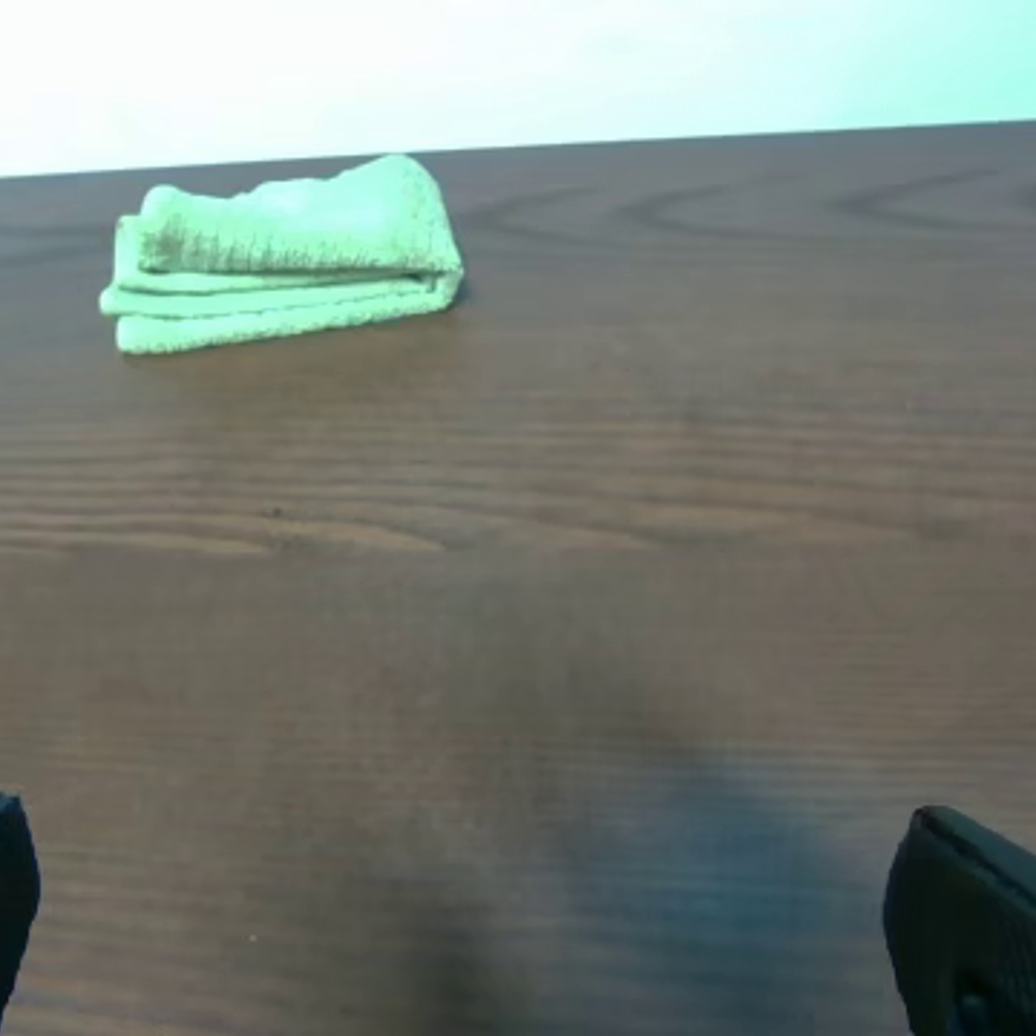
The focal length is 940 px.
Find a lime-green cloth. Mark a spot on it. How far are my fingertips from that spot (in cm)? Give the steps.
Where the fingertips would meet: at (443, 850), depth ≈ 9.5 cm
Lime-green cloth: at (303, 257), depth ≈ 41.8 cm
Forward = object depth - fingertip depth = 41.8 - 9.5 = 32.3 cm
Right of the fingertips ≈ -6.6 cm
Down from the fingertips ≈ -15.1 cm
Straight-line distance = √(forward² + right² + down²) = √(32.3² + (-6.6)² + (-15.1)²) = 36.3 cm
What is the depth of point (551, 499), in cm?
33.8
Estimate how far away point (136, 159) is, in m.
0.623
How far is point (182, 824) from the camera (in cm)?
25.4
